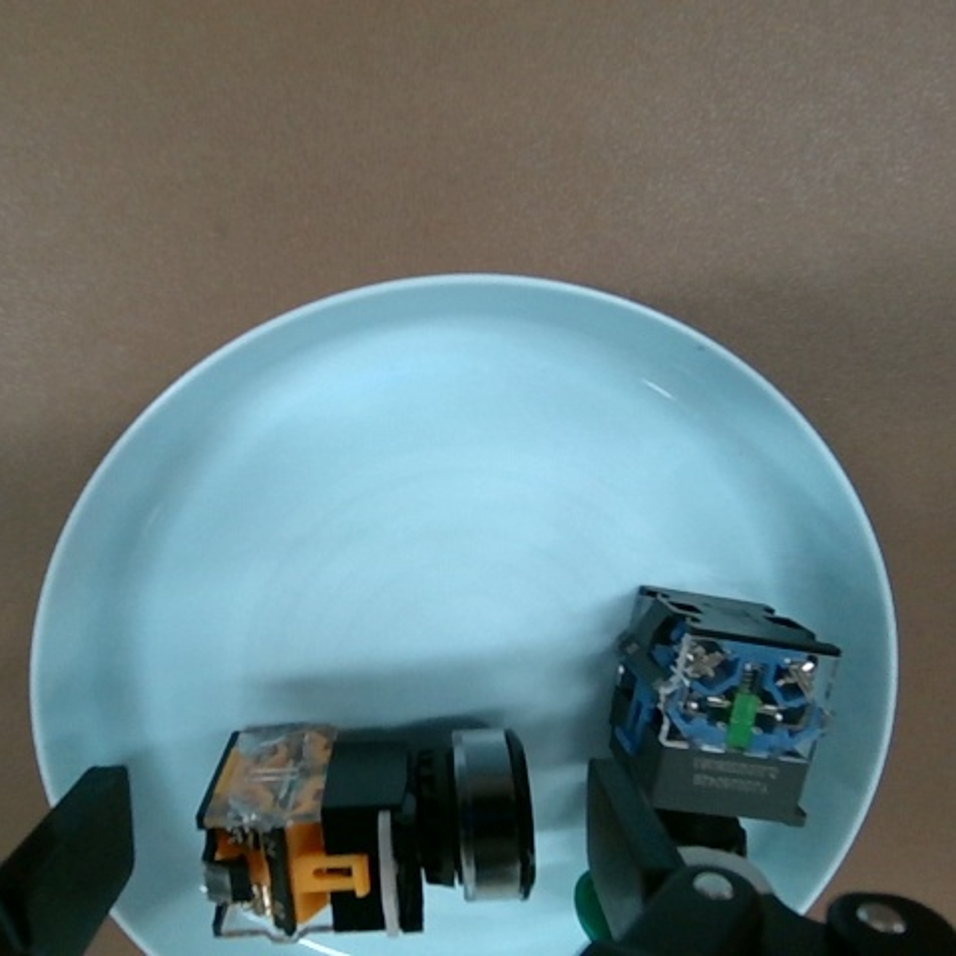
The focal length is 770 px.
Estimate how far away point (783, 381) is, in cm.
17.1
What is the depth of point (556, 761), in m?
0.184
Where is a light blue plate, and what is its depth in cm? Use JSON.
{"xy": [395, 512], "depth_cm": 17.2}
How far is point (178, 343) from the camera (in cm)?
16.7
